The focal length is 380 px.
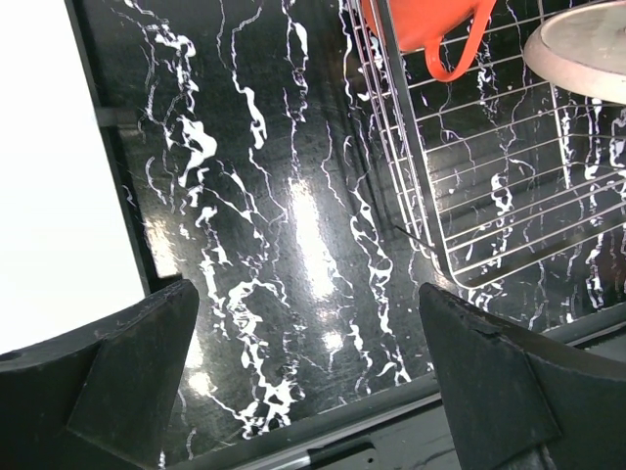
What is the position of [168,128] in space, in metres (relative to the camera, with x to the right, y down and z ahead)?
(-0.123, -0.092, 0.319)

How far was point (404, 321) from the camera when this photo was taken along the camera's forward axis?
40.7cm

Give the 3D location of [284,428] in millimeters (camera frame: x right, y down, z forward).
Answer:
(-31, 195, 390)

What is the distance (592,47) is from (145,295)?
1.315 feet

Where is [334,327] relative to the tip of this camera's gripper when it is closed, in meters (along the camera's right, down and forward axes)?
(0.022, 0.070, 0.237)

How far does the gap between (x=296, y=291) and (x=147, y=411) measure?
268 mm

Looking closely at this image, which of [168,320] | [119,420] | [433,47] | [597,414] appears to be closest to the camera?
[597,414]

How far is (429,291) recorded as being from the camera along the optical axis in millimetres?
139

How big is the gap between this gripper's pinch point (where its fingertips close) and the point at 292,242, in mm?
214

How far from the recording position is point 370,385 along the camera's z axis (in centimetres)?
40.7

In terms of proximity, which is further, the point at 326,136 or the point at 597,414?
the point at 326,136

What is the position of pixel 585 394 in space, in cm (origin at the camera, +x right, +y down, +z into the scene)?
(4.4, 2.5, 6.1)

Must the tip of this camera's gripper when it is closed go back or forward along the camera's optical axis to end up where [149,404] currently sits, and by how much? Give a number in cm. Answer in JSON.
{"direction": "back", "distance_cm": 4.5}

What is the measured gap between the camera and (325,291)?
37.8 centimetres

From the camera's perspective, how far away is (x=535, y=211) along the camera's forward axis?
1.413ft

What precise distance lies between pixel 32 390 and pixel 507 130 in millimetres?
450

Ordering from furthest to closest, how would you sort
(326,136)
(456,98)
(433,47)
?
(456,98), (326,136), (433,47)

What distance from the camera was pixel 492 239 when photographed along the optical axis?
1.380 ft

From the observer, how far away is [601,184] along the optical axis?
0.45 m

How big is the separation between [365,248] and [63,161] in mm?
263

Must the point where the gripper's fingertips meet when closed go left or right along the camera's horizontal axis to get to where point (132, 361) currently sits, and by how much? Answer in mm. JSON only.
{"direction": "left", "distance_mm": 43}

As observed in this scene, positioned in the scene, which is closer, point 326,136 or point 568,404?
point 568,404

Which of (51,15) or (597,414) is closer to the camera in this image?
(597,414)

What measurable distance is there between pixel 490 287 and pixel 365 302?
0.15m

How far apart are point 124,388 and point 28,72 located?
0.26m

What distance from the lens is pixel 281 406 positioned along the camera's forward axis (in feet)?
1.26

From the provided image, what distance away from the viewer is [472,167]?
39.9 centimetres
